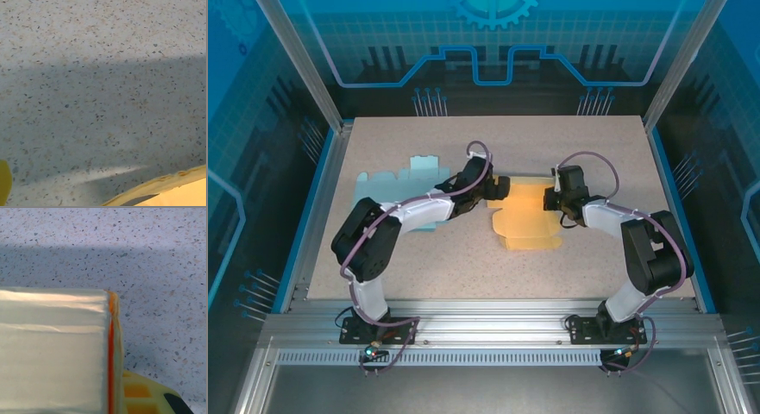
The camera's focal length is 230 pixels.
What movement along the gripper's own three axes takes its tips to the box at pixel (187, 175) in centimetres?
5.2 centimeters right, 7.7 centimeters down and 7.1 centimeters forward in the gripper frame.
